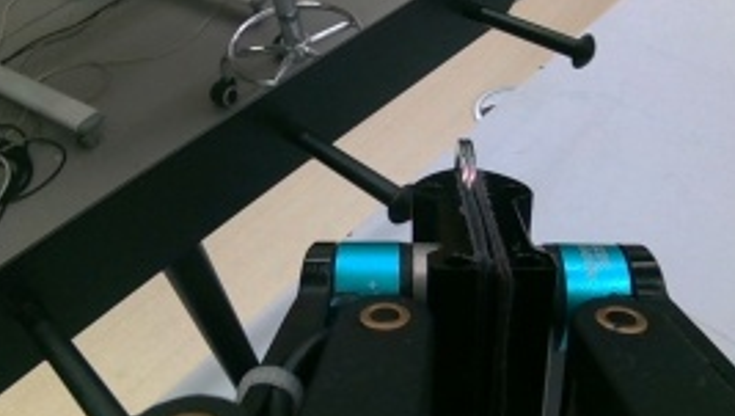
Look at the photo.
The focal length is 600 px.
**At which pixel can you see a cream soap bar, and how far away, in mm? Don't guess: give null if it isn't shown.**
null

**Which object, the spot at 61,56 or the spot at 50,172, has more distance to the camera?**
The spot at 61,56 is further away.

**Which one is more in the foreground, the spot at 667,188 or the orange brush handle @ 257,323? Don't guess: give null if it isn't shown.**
null

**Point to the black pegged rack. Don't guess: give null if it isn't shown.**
166,235

